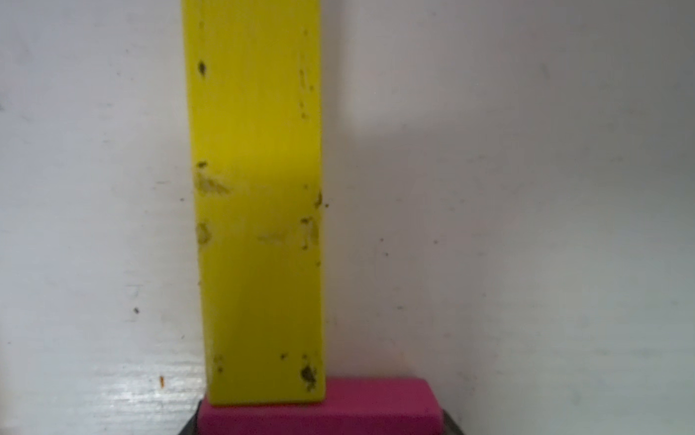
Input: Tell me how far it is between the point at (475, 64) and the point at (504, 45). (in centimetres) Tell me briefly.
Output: The distance is about 0.8 cm.
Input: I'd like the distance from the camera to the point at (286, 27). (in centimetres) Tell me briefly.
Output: It's 6.8 cm away.
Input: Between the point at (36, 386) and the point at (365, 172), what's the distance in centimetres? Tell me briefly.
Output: Approximately 10.2 cm.
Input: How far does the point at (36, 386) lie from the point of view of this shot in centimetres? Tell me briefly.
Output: The camera is 7.8 cm from the point at (36, 386).
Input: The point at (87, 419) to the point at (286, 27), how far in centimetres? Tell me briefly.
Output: Looks like 10.6 cm.
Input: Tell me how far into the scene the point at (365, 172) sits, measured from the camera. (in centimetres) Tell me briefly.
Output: Approximately 8.6 cm.
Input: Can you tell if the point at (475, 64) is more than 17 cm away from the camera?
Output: No.
